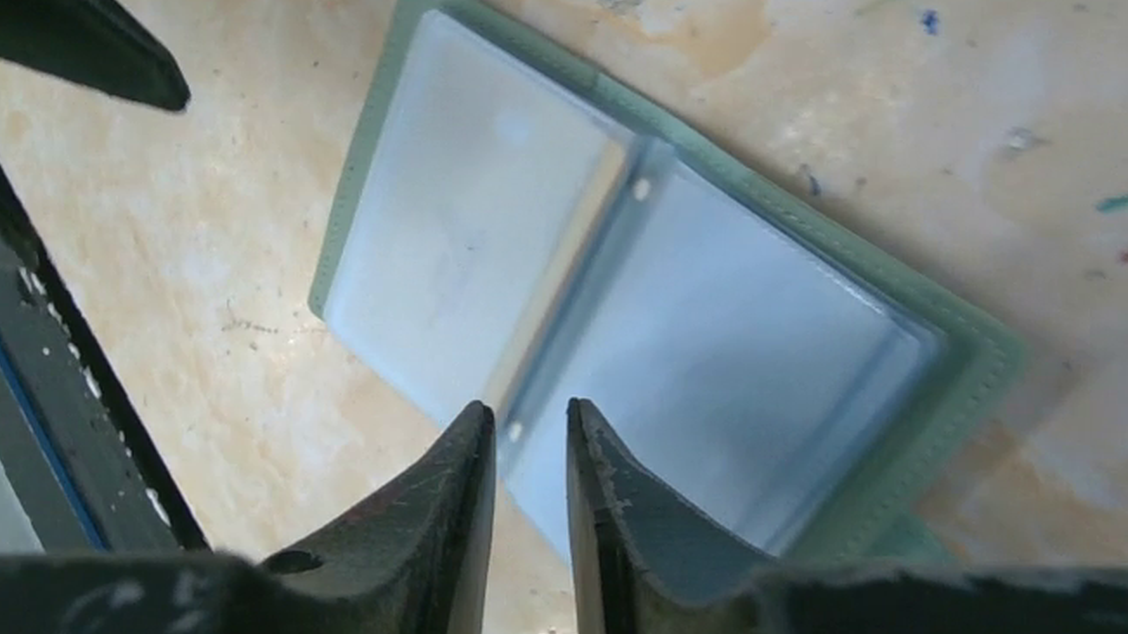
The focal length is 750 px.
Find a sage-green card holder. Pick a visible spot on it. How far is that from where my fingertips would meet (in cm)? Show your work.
Where the fingertips would meet: pixel (529, 415), depth: about 14.9 cm
Sage-green card holder: pixel (567, 258), depth: about 17.3 cm
Ahead = object depth - fingertip depth = 17.3 - 14.9 = 2.4 cm
Right of the fingertips: about 0.8 cm
Down from the fingertips: about -3.3 cm
Straight-line distance = sqrt(ahead^2 + right^2 + down^2) = sqrt(2.4^2 + 0.8^2 + (-3.3)^2) = 4.2 cm
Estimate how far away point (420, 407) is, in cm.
21.3
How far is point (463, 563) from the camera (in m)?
0.08
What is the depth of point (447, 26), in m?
0.18
